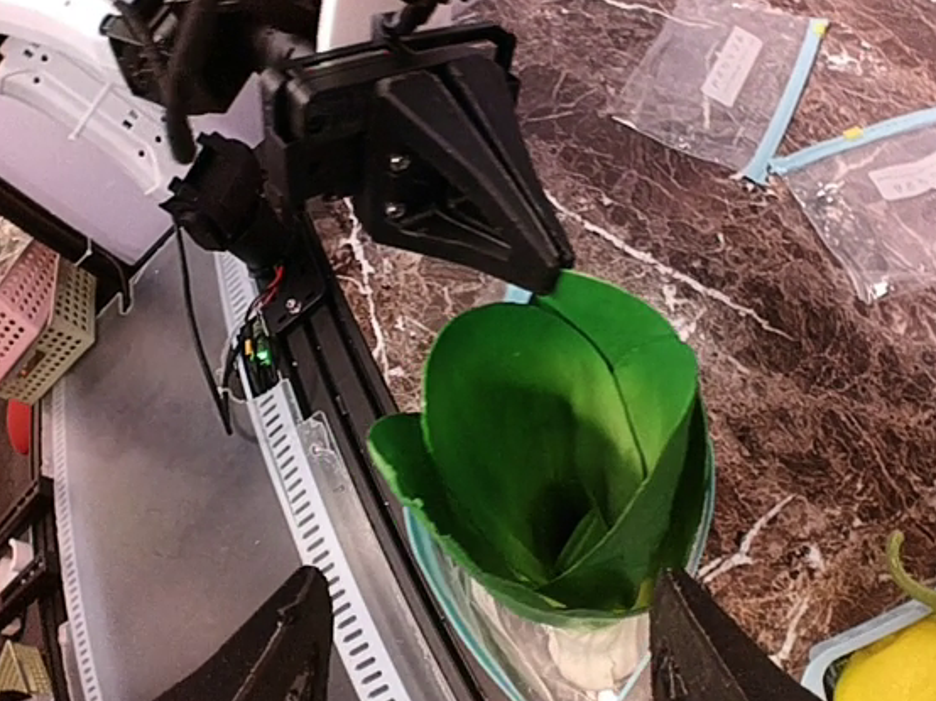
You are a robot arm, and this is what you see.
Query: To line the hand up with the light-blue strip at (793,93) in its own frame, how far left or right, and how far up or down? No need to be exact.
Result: 24 cm right; 7 cm up
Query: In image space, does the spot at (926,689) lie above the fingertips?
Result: no
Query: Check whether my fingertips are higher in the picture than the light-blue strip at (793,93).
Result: no
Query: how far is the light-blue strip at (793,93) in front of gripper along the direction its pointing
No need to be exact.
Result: 37 cm
